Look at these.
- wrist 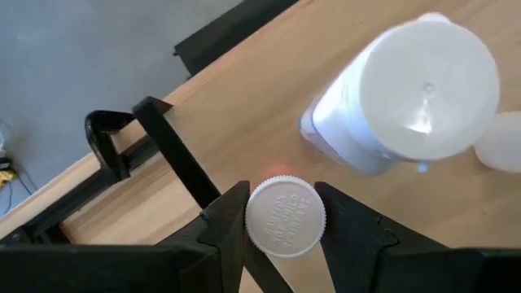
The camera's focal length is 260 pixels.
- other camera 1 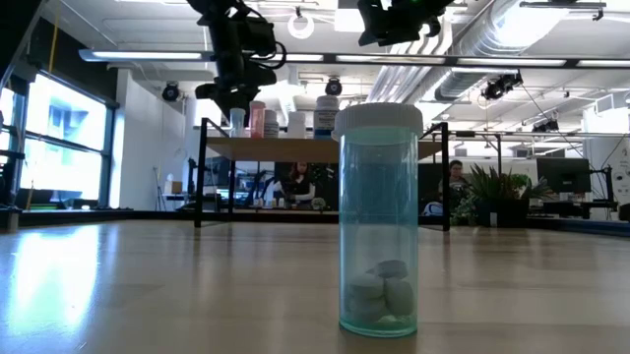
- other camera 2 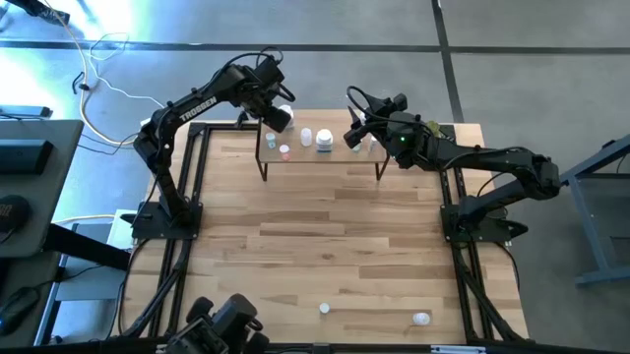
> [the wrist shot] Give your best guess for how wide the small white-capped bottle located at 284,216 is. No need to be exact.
3 centimetres
